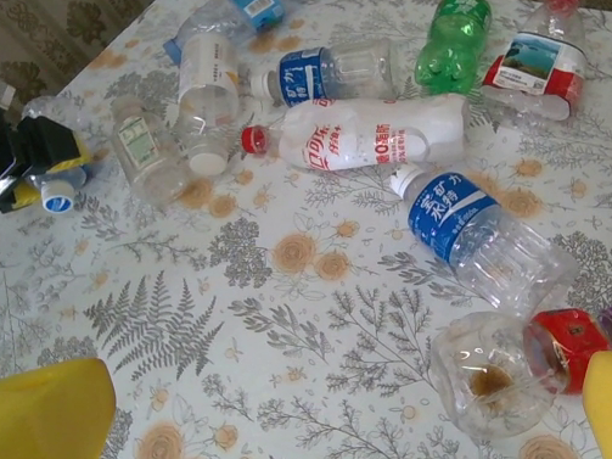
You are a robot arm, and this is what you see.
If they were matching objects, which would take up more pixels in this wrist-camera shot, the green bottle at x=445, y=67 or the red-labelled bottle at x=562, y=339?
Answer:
the red-labelled bottle
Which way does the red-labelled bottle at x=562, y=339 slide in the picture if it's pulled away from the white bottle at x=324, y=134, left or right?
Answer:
right
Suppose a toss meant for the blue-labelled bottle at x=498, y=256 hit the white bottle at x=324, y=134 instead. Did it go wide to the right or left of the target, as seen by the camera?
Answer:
left
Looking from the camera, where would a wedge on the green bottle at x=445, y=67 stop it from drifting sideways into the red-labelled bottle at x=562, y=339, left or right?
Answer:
right
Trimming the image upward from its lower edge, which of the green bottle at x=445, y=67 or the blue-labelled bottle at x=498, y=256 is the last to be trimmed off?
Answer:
the green bottle
